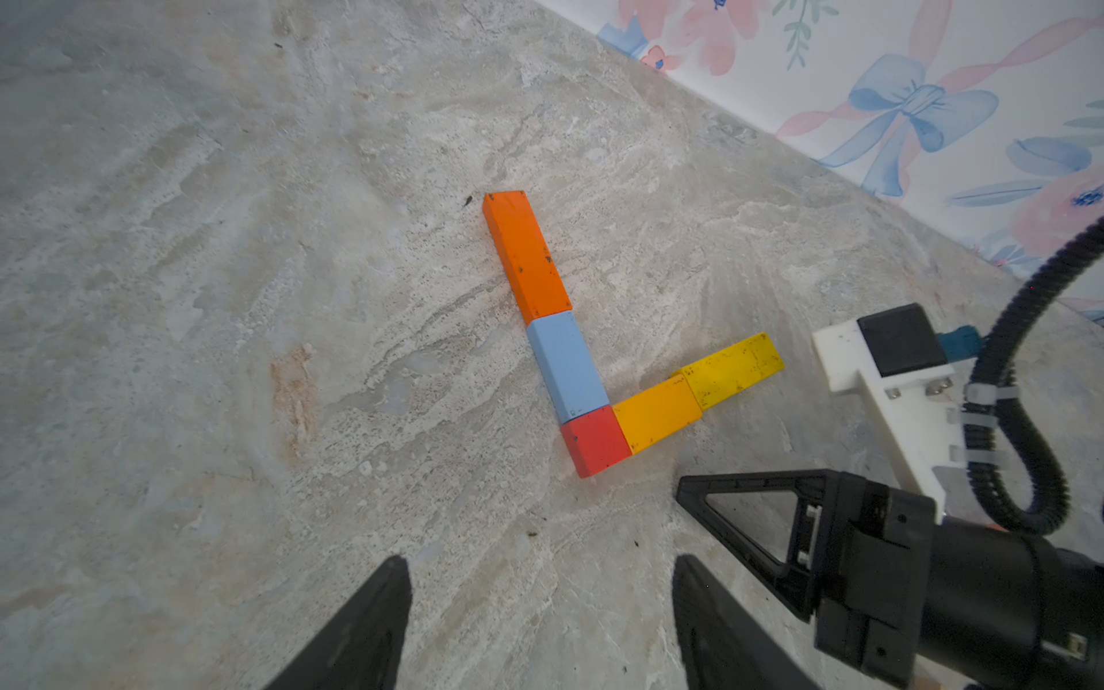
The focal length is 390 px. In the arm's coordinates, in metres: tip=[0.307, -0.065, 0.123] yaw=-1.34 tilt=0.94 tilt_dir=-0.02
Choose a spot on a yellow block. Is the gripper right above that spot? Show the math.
Yellow block: pixel (657, 410)
Spot straight below the gripper: (472, 554)
Gap right in the picture ≈ 0.107 m
Gap up in the picture ≈ 0.074 m
Picture right, in the arm's axes = (cos(yaw), sin(yaw)) = (cos(-1.34), sin(-1.34)) = (0.229, -0.973)
Picture up, in the arm's axes = (-sin(yaw), cos(yaw)) = (0.973, 0.229)
Move = gap right · picture right + gap up · picture up = 0.107 · (0.229, -0.973) + 0.074 · (0.973, 0.229) = (0.097, -0.087) m
New position = tip + move = (0.307, -0.065) + (0.097, -0.087) = (0.404, -0.152) m
Distance to move = √(0.097² + (-0.087)²) = 0.130 m
Lined up (within 0.02 m)? 0.130 ≥ 0.02, so no
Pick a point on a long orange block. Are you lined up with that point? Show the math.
Long orange block: pixel (512, 221)
Spot straight below the gripper: (472, 554)
Gap right in the picture ≈ 0.009 m
Gap up in the picture ≈ 0.183 m
Picture right, in the arm's axes = (cos(yaw), sin(yaw)) = (cos(-1.34), sin(-1.34)) = (0.229, -0.973)
Picture up, in the arm's axes = (-sin(yaw), cos(yaw)) = (0.973, 0.229)
Move = gap right · picture right + gap up · picture up = 0.009 · (0.229, -0.973) + 0.183 · (0.973, 0.229) = (0.180, 0.033) m
New position = tip + move = (0.307, -0.065) + (0.180, 0.033) = (0.487, -0.032) m
Distance to move = √(0.180² + 0.033²) = 0.183 m
Lined up (within 0.02 m)? 0.183 ≥ 0.02, so no
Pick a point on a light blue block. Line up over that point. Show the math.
Light blue block: pixel (572, 382)
Spot straight below the gripper: (472, 554)
Gap right in the picture ≈ 0.050 m
Gap up in the picture ≈ 0.085 m
Picture right, in the arm's axes = (cos(yaw), sin(yaw)) = (cos(-1.34), sin(-1.34)) = (0.229, -0.973)
Picture up, in the arm's axes = (-sin(yaw), cos(yaw)) = (0.973, 0.229)
Move = gap right · picture right + gap up · picture up = 0.050 · (0.229, -0.973) + 0.085 · (0.973, 0.229) = (0.094, -0.029) m
New position = tip + move = (0.307, -0.065) + (0.094, -0.029) = (0.401, -0.094) m
Distance to move = √(0.094² + (-0.029)²) = 0.098 m
Lined up before moving (within 0.02 m)? 0.098 ≥ 0.02, so no
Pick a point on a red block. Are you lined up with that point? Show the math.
Red block: pixel (592, 432)
Spot straight below the gripper: (472, 554)
Gap right in the picture ≈ 0.062 m
Gap up in the picture ≈ 0.057 m
Picture right, in the arm's axes = (cos(yaw), sin(yaw)) = (cos(-1.34), sin(-1.34)) = (0.229, -0.973)
Picture up, in the arm's axes = (-sin(yaw), cos(yaw)) = (0.973, 0.229)
Move = gap right · picture right + gap up · picture up = 0.062 · (0.229, -0.973) + 0.057 · (0.973, 0.229) = (0.070, -0.047) m
New position = tip + move = (0.307, -0.065) + (0.070, -0.047) = (0.377, -0.112) m
Distance to move = √(0.070² + (-0.047)²) = 0.084 m
Lined up (within 0.02 m)? 0.084 ≥ 0.02, so no
